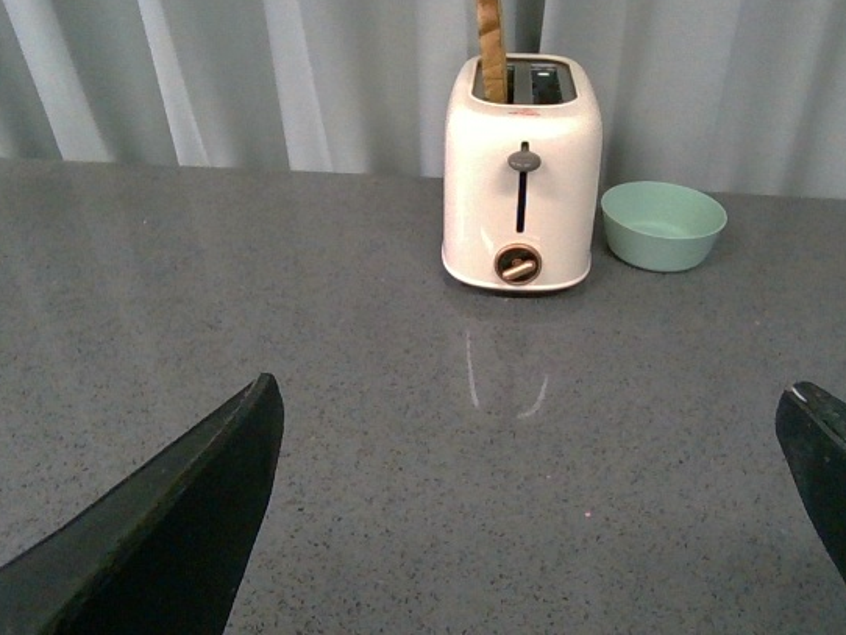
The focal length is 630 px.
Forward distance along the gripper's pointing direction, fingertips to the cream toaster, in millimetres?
Around 362 mm forward.
